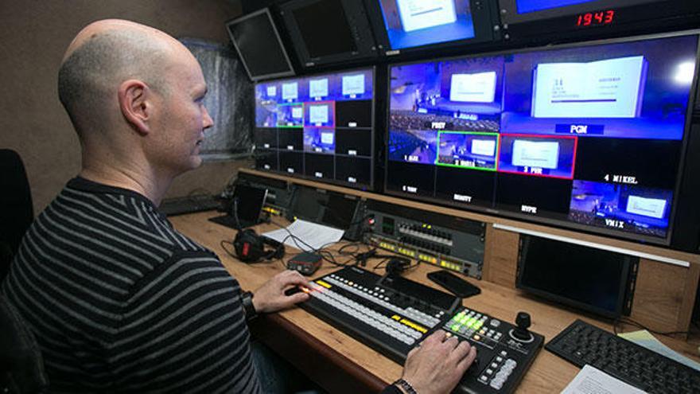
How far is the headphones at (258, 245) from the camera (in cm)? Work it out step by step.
Edges: (235, 234), (283, 257)
Real size ≈ 22.7 cm
Size in the image = √((283 − 235)² + (257 − 234)²) = 53 px
Focal length ≈ 370 px
Depth = focal length × real size ÷ size in the image = 370 × 22.7 ÷ 53 = 158.5 cm
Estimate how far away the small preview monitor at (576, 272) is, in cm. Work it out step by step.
Edges: (517, 266), (631, 289)
Real size ≈ 37.3 cm
Size in the image = √((631 − 517)² + (289 − 266)²) = 116 px
Depth = focal length × real size ÷ size in the image = 370 × 37.3 ÷ 116 = 119.0 cm
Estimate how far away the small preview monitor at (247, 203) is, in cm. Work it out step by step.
Edges: (245, 183), (245, 227)
Real size ≈ 26.4 cm
Size in the image = 227 − 183 = 44 px
Depth = focal length × real size ÷ size in the image = 370 × 26.4 ÷ 44 = 222.0 cm
